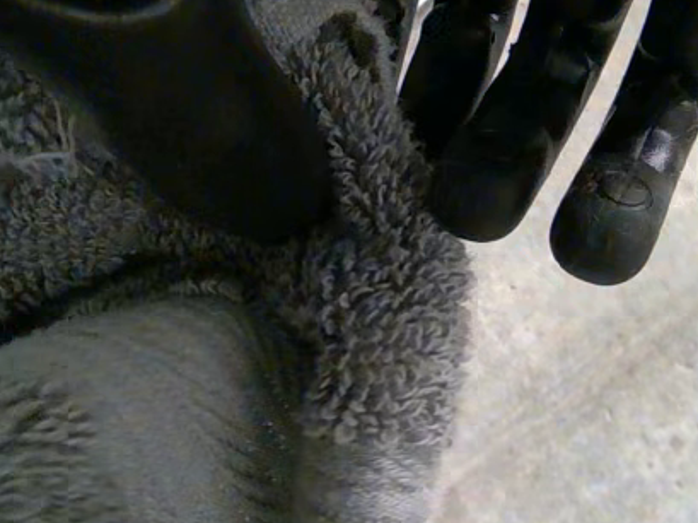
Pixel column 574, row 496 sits 689 millimetres from the camera.
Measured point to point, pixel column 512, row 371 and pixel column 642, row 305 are 162 millimetres apart.
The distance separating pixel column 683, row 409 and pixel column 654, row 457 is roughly 57 millimetres.
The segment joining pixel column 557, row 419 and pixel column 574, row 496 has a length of 82 millimetres.
